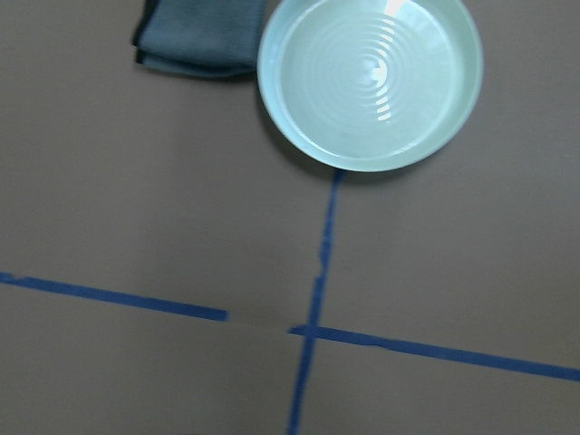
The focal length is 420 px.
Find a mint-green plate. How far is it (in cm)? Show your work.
Pixel: (372, 82)
Edges: (259, 85), (480, 85)
Apparent span = 480 - 259 = 221 px
Real span ≈ 18.5 cm
Depth = focal length * real span / apparent span = 420 * 18.5 / 221 = 35.2 cm
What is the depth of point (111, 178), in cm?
37.3
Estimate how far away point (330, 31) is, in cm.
37.3
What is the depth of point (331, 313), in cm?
35.4
